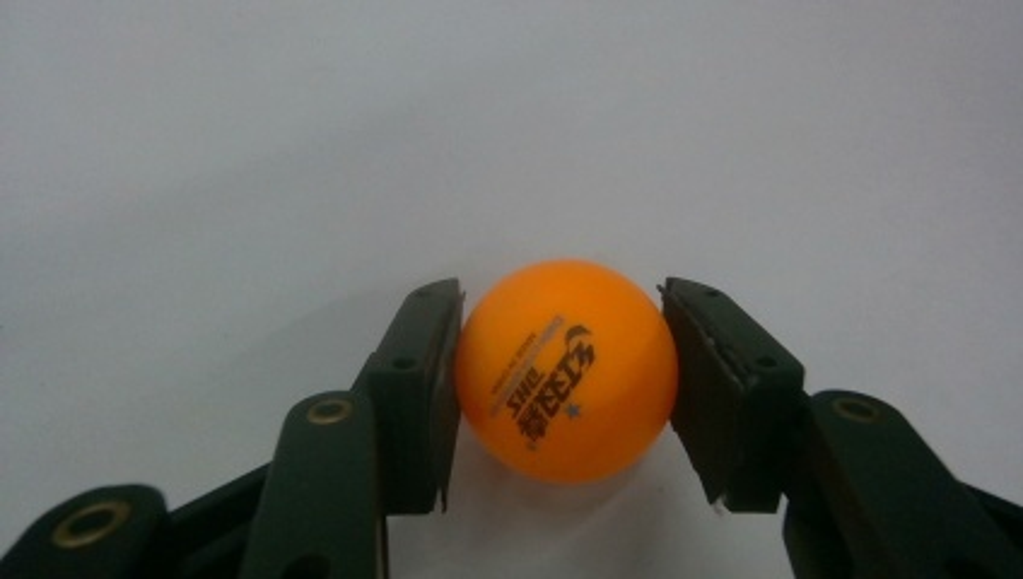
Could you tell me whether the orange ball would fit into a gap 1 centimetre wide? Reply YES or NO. NO
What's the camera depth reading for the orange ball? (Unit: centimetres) 8 centimetres
